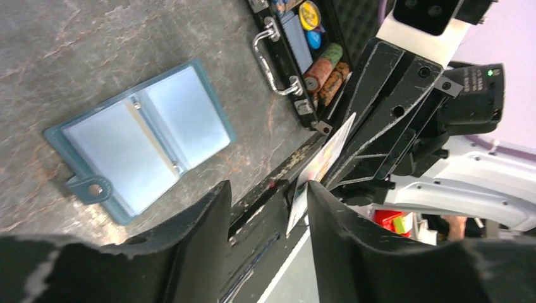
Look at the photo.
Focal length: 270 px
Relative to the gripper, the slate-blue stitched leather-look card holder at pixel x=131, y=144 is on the left.
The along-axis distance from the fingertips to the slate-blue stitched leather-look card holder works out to 8.6 cm.
